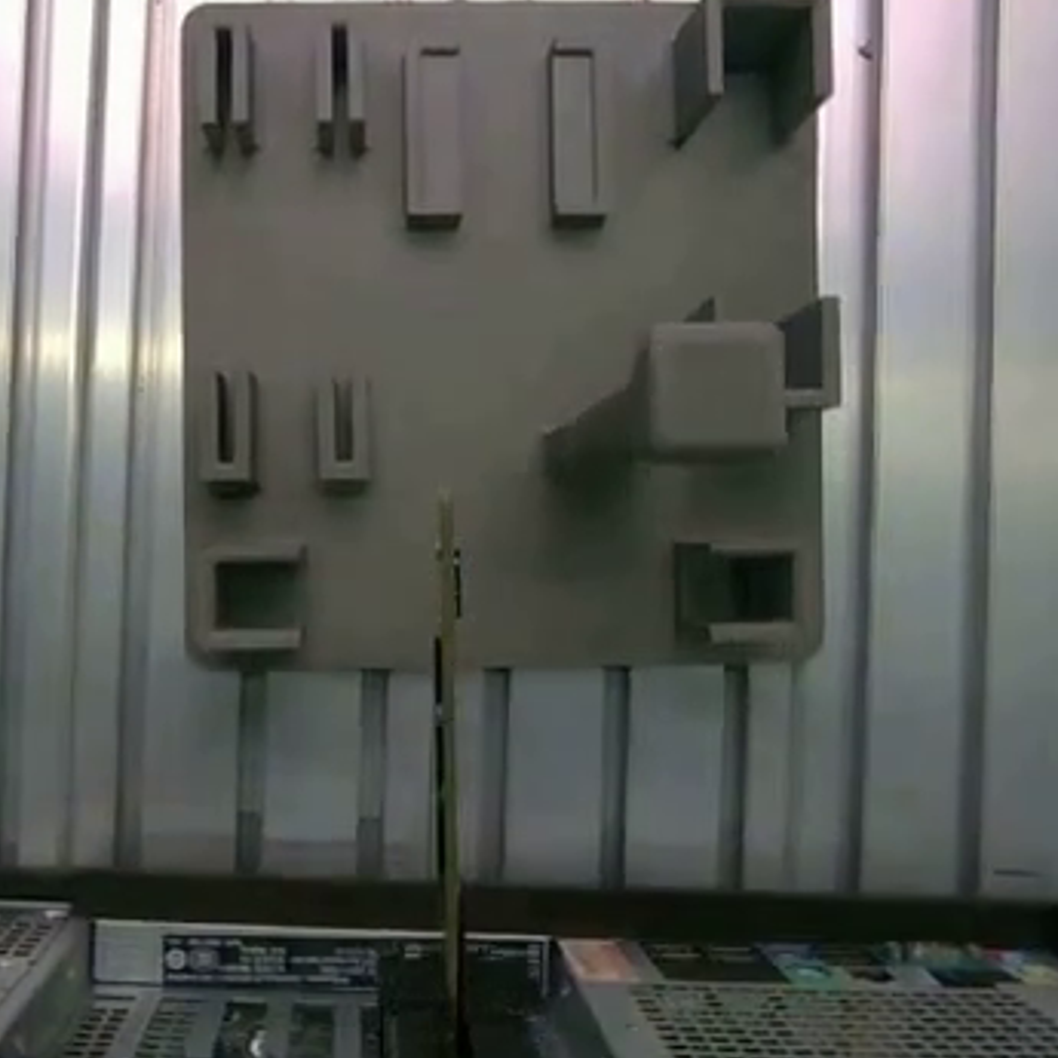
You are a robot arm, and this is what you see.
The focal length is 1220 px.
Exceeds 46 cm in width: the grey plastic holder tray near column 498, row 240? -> no
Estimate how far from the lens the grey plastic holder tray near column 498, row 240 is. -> approximately 15.5 in
